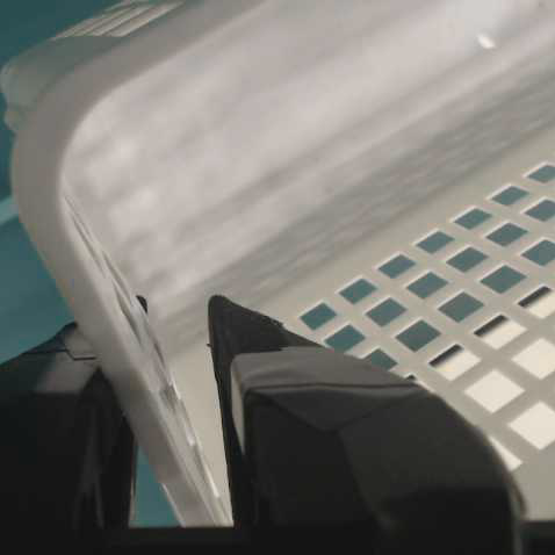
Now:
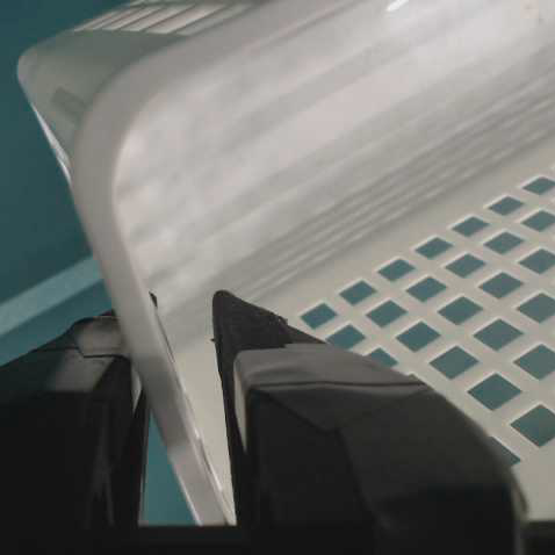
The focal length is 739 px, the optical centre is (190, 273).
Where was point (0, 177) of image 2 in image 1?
out of view
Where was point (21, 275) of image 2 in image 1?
out of view
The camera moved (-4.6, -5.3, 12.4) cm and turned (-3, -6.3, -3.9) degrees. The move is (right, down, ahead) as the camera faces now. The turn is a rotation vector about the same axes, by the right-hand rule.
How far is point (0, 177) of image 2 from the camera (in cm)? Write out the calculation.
Same point in image 1: out of view, so can't triangulate
Depth ≈ 29.7 cm
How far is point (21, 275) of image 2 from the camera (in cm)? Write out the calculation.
Same point in image 1: out of view, so can't triangulate
Depth ≈ 31.5 cm
